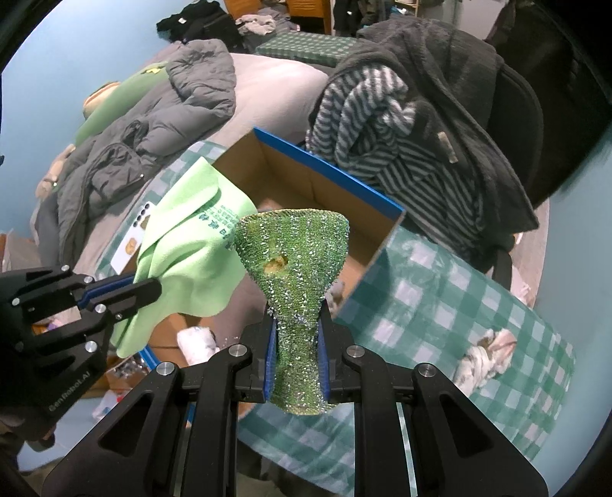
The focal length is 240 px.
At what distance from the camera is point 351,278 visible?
0.30 meters

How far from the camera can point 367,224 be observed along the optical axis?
0.28 metres

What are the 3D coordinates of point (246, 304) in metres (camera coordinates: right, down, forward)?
(-0.060, 0.070, 0.279)

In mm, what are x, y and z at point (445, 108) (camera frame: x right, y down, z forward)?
(257, -240, 294)

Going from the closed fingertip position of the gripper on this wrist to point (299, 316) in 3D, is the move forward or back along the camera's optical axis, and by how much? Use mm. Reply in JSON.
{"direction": "back", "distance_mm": 33}

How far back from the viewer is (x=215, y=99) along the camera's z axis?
76.2 centimetres

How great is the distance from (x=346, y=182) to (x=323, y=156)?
270 mm

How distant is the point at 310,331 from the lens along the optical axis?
95mm

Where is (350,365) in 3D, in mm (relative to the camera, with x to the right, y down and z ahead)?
(18, 41, 72)

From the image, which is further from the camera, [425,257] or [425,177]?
[425,177]

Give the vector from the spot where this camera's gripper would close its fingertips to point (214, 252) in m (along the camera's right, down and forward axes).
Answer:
(-0.055, -0.033, 0.020)

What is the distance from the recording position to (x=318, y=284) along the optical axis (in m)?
0.10

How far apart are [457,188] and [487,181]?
0.10 meters

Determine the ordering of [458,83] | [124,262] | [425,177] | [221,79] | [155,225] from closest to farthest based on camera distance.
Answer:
1. [155,225]
2. [458,83]
3. [124,262]
4. [425,177]
5. [221,79]

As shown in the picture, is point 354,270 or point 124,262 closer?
point 354,270

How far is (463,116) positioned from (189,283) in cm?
45.3

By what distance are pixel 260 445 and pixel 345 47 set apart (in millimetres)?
1869

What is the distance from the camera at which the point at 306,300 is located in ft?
0.32

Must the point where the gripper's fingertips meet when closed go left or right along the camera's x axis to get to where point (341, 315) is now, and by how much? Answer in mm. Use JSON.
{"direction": "right", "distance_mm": 58}

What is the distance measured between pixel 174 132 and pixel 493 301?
1030 millimetres

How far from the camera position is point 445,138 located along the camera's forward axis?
0.32m

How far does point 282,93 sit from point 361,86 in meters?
0.68

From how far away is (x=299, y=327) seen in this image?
0.313ft

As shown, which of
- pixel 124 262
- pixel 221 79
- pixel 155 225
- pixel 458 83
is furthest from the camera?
pixel 221 79

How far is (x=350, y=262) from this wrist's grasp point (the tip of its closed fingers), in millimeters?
198

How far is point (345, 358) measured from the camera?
74 millimetres

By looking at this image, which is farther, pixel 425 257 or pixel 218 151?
pixel 218 151
